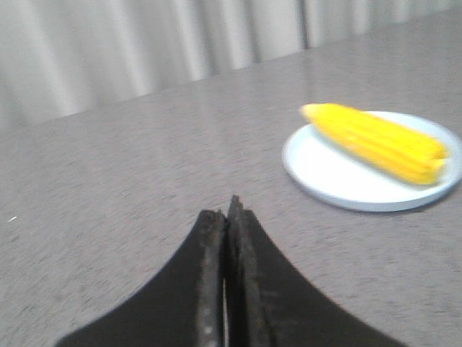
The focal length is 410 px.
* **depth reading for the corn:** 16 inches
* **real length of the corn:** 7 inches
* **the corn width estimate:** 2 inches
